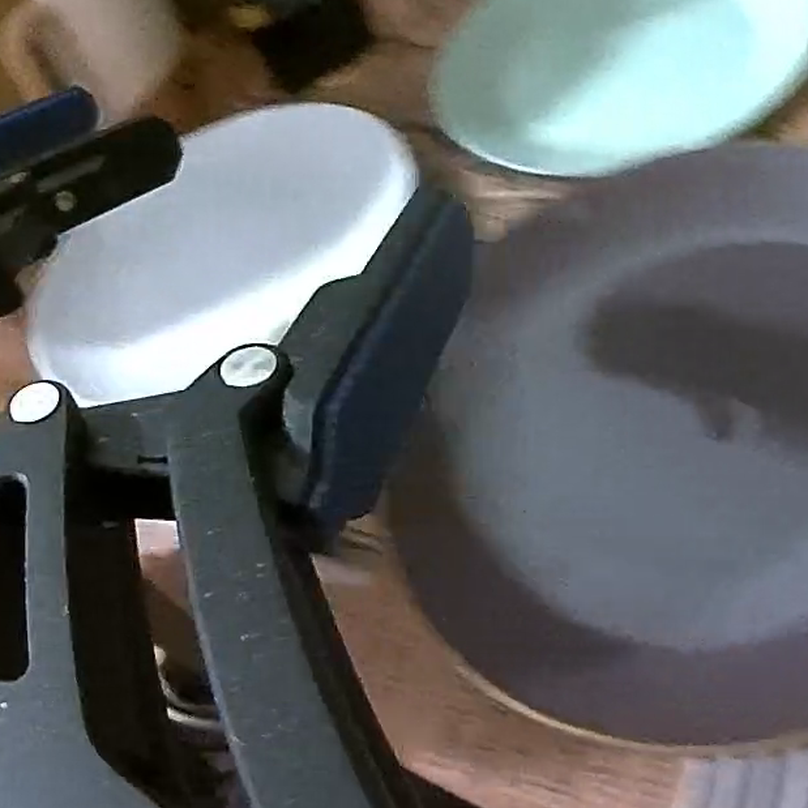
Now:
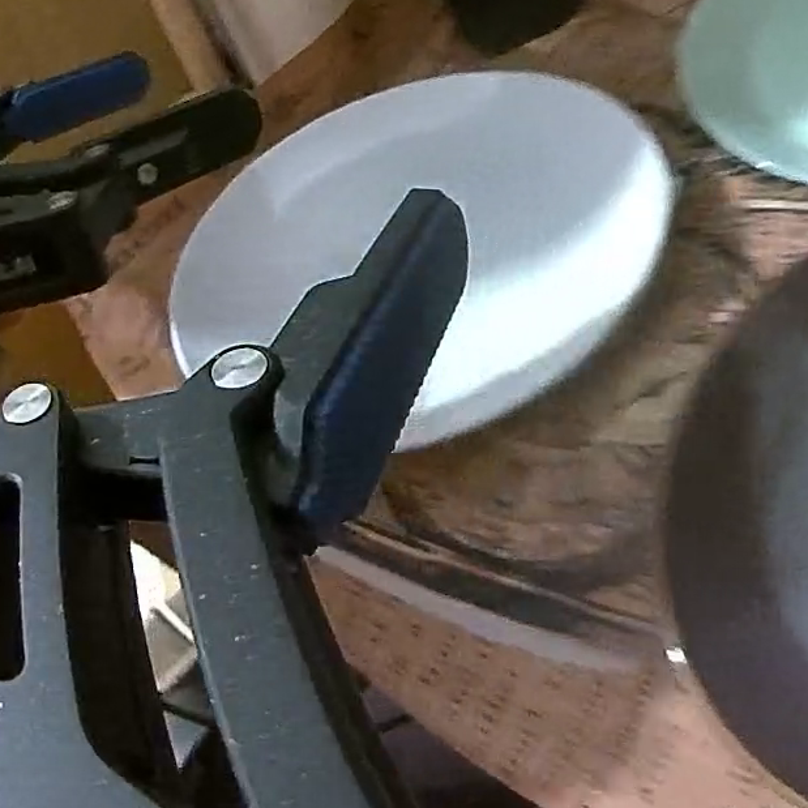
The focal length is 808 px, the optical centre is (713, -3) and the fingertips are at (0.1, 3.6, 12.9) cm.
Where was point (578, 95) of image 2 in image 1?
[350, 119]
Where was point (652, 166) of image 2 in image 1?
[401, 174]
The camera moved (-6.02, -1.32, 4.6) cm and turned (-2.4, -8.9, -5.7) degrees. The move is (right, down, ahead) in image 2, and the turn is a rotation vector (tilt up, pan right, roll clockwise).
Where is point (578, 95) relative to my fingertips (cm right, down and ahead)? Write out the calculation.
In image 1: (350, 119)
Lens distortion: too large to triangulate
Depth ≈ 31.8 cm
Right of the camera = (x - centre x) * depth / focal length = (578 - 713) * 31.8 / 808 = -5.3 cm
Down from the camera = (y - centre y) * depth / focal length = (95 - (-3)) * 31.8 / 808 = 3.9 cm
From the fingertips = (right, down, depth) - fingertips = (-5.3, 3.9, 31.8) - (0.1, 3.6, 12.9) = (-5.4, 0.3, 18.9) cm
Is that point where the fingertips would close? no
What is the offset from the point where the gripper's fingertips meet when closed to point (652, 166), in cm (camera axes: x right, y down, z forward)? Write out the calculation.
In image 1: (401, 174)
Lens distortion: too large to triangulate
Depth ≈ 27.2 cm
Right of the camera = (x - centre x) * depth / focal length = (652 - 713) * 27.2 / 808 = -2.1 cm
Down from the camera = (y - centre y) * depth / focal length = (166 - (-3)) * 27.2 / 808 = 5.7 cm
From the fingertips = (right, down, depth) - fingertips = (-2.1, 5.7, 27.2) - (0.1, 3.6, 12.9) = (-2.2, 2.1, 14.3) cm
Is that point where the fingertips would close? no
